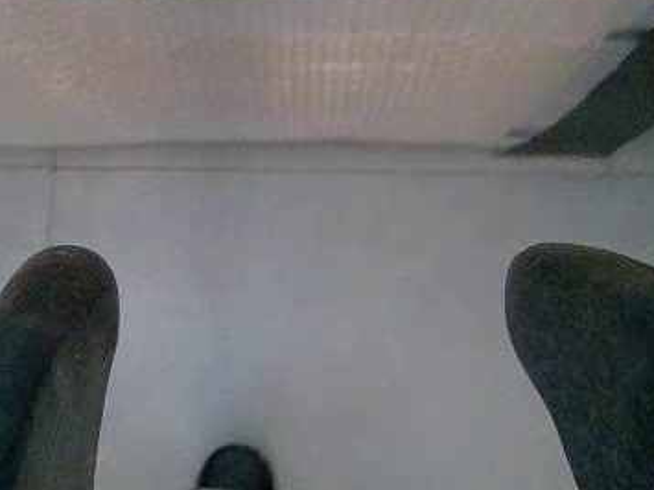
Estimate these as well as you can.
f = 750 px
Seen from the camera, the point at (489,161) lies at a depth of 26.2 in.
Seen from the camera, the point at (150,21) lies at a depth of 16.3 in.
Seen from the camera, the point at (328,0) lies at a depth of 15.8 in.
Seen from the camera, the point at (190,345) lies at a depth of 24.8 in.
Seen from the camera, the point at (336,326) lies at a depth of 25.2 in.
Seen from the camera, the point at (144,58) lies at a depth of 17.9 in.
